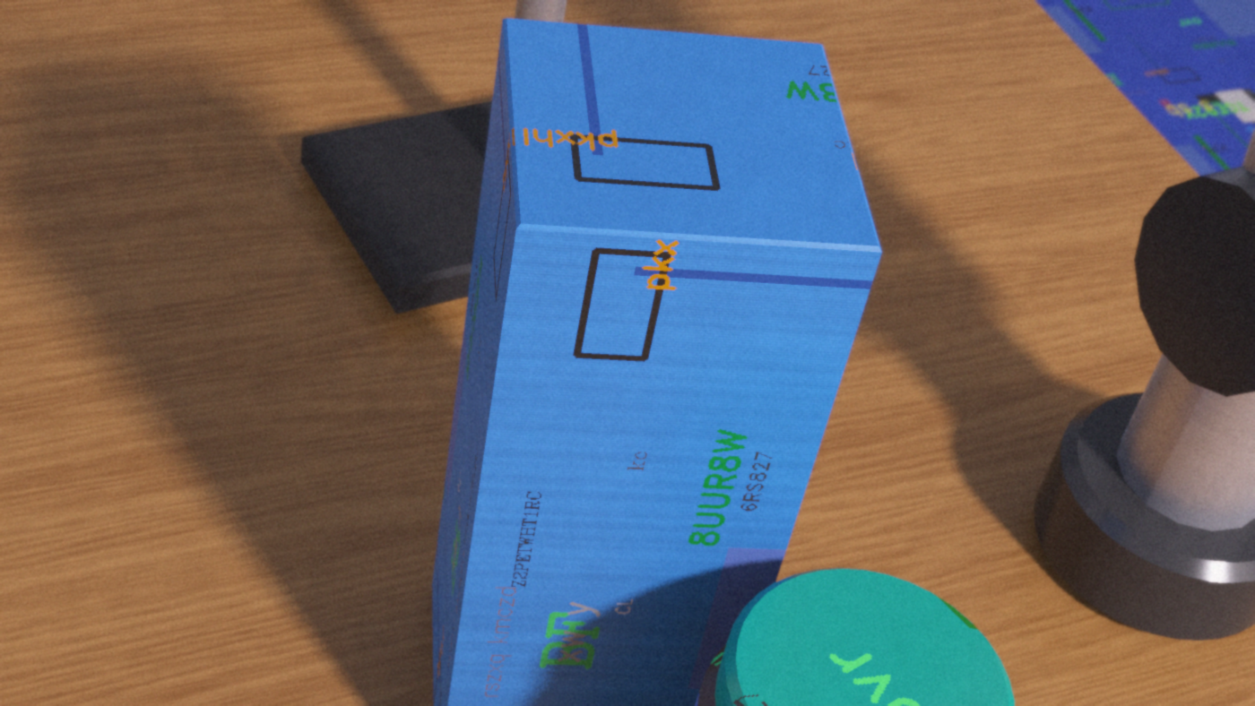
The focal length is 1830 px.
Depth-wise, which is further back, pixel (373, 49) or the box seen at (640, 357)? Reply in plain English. Of pixel (373, 49) and the box seen at (640, 357), the more distant from the viewpoint is pixel (373, 49).
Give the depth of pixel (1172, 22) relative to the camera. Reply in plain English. The depth of pixel (1172, 22) is 2.202 m.
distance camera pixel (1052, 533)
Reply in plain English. Pixel (1052, 533) is at a depth of 0.556 m.
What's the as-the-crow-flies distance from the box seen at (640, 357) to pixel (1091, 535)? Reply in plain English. The direct distance between the box seen at (640, 357) and pixel (1091, 535) works out to 0.223 m.
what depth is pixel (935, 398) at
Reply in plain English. Relative to the camera, pixel (935, 398) sits at a depth of 0.612 m.
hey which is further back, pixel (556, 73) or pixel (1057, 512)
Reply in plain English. Of the two, pixel (556, 73) and pixel (1057, 512), the farther is pixel (1057, 512).
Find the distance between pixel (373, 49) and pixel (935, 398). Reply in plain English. Measured point to point, pixel (373, 49) and pixel (935, 398) are 0.259 m apart.
